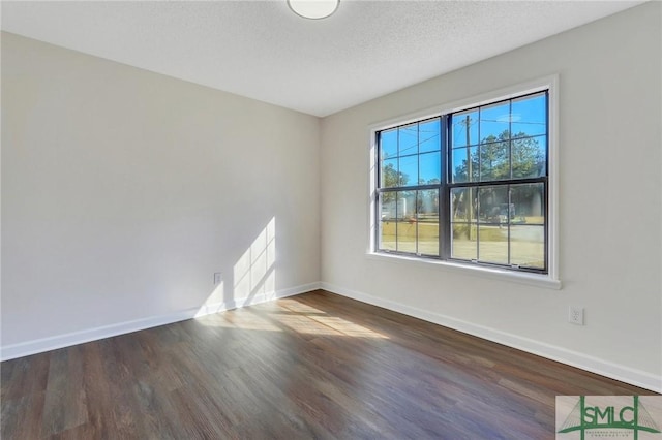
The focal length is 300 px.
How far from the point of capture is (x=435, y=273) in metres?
3.16

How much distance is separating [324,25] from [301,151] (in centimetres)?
212

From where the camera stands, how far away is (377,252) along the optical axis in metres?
3.84

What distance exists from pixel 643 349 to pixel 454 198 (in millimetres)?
1728

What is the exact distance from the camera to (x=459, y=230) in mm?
3059

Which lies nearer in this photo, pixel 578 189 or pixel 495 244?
pixel 578 189

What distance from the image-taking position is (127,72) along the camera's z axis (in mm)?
2873

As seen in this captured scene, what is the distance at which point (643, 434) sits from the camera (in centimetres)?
160

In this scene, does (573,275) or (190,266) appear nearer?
(573,275)

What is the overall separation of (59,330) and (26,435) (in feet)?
4.01

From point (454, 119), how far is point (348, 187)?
1563 millimetres

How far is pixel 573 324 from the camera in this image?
2.31m

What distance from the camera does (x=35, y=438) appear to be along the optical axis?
158 cm

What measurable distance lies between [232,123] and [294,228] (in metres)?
1.57

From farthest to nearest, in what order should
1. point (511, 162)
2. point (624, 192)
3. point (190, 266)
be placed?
point (190, 266) > point (511, 162) > point (624, 192)

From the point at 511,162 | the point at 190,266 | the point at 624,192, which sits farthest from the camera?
the point at 190,266

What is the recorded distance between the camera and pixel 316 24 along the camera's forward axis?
2.26 m

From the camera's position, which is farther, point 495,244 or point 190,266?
point 190,266

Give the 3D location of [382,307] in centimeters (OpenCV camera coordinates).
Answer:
(62, 105, 366)

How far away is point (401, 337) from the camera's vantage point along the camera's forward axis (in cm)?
281

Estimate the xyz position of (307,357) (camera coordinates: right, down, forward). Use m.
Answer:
(-0.19, 1.10, 2.43)

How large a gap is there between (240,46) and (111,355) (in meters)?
2.74

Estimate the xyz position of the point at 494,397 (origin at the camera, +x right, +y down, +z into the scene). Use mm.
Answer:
(1032, 1116, 1915)
